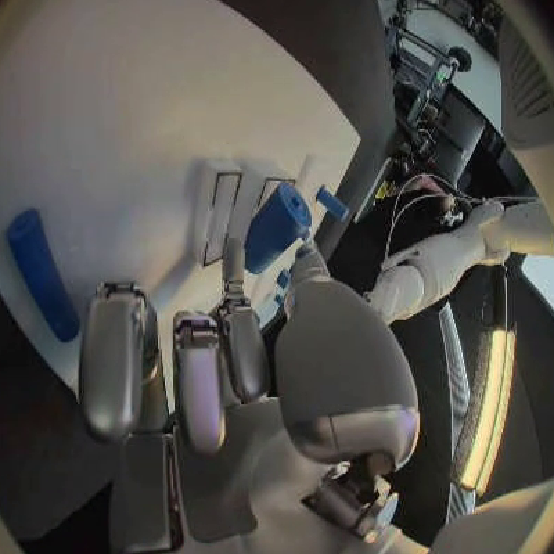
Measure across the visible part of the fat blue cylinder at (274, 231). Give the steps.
Actual size: about 3.0 cm
Edges: (254, 216), (290, 243)
Size in the image = sqrt((290 - 254)^2 + (243 - 216)^2) = 45 px
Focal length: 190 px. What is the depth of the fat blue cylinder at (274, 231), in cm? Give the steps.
Depth = focal length * actual size / size in the image = 190 * 3.0 / 45 = 12.7 cm
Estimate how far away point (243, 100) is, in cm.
8.3
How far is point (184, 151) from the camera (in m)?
0.079
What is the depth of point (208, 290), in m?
0.170
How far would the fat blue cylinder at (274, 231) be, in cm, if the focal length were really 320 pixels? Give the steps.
Depth = focal length * actual size / size in the image = 320 * 3.0 / 45 = 21.3 cm
